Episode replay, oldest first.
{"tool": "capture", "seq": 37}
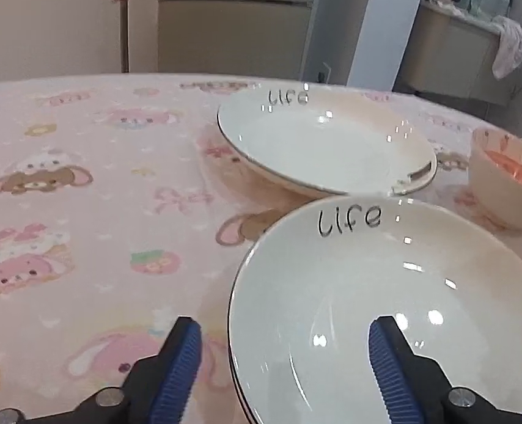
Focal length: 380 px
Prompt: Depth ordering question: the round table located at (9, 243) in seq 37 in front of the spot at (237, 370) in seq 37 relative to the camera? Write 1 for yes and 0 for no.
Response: 0

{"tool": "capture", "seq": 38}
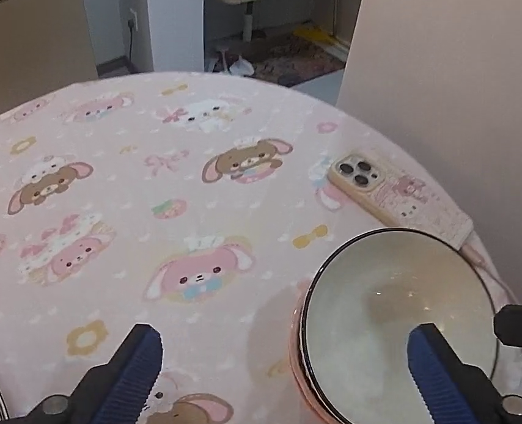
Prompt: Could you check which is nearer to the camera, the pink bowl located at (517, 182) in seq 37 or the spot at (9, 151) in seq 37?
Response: the pink bowl located at (517, 182) in seq 37

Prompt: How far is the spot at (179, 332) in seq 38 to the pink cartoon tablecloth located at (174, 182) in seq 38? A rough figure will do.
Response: approximately 15 cm

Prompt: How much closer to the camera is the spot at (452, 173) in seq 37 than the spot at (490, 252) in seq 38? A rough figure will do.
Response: 11 cm

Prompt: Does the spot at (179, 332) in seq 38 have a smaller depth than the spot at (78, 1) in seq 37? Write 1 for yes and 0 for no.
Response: 1

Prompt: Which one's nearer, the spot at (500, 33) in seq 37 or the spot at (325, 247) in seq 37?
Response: the spot at (325, 247) in seq 37

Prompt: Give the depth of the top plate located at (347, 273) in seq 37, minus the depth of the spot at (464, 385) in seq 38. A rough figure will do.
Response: 14 cm

